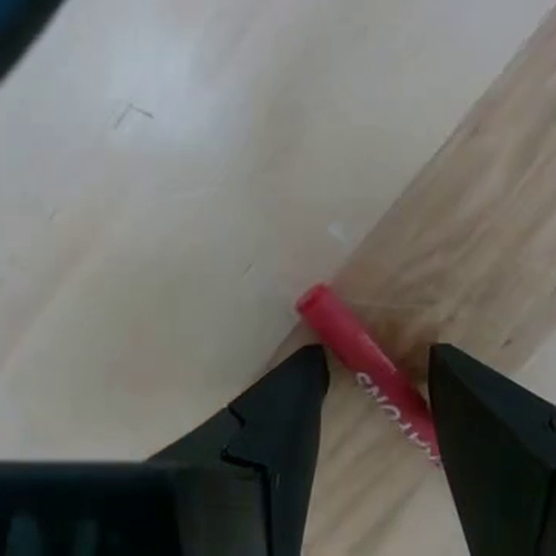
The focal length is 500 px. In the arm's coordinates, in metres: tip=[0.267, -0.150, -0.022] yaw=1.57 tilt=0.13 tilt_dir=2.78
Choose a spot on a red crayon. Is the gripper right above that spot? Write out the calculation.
Red crayon: at (365, 376)
Going straight down, the gripper lands at: (376, 370)
Gap right in the picture ≈ -0.004 m
Gap up in the picture ≈ 0.004 m
Picture right, in the arm's axes = (cos(yaw), sin(yaw)) = (cos(1.57), sin(1.57)) = (0.001, 1.000)
Picture up, in the arm's axes = (-sin(yaw), cos(yaw)) = (-1.000, 0.001)
Move = gap right * picture right + gap up * picture up = -0.004 * (0.001, 1.000) + 0.004 * (-1.000, 0.001) = (-0.004, -0.004) m
New position = tip + move = (0.267, -0.150) + (-0.004, -0.004) = (0.263, -0.154) m
Length of the move = sqrt((-0.004)^2 + (-0.004)^2) = 0.006 m
Lined up (within 0.02 m)? 0.006 < 0.02, so yes
